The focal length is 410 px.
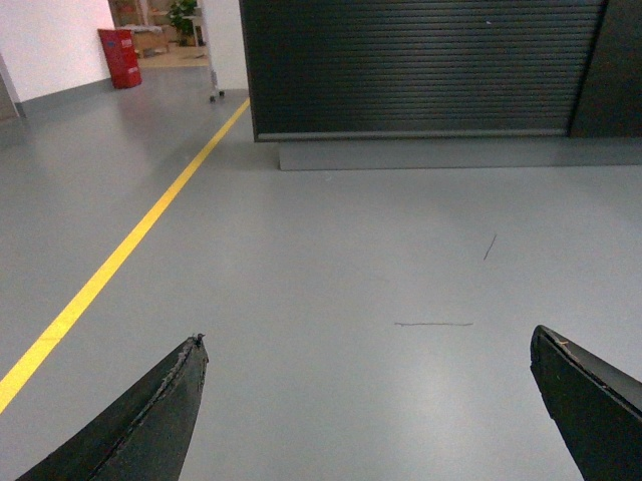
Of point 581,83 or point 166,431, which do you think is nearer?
point 166,431

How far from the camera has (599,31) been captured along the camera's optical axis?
5.011 ft

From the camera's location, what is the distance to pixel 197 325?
0.966 m

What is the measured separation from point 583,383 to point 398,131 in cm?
174.3

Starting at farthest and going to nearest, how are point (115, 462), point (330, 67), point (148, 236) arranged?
point (330, 67) → point (148, 236) → point (115, 462)

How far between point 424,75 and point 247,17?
2.355ft

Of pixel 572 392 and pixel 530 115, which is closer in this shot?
pixel 572 392

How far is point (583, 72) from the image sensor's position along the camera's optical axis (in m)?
1.607

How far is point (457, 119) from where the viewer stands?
1.700 m

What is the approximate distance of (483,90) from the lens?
1642 millimetres

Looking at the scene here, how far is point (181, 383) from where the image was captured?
0.278ft

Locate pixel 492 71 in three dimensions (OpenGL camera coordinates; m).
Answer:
(0.648, 0.709, -1.605)

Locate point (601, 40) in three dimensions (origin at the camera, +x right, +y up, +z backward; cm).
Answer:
(104.3, 80.0, -153.9)

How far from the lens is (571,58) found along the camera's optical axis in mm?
1582

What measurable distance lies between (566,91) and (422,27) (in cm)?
65.7

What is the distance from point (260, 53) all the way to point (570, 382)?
1718 mm

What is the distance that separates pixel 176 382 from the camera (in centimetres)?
8.3
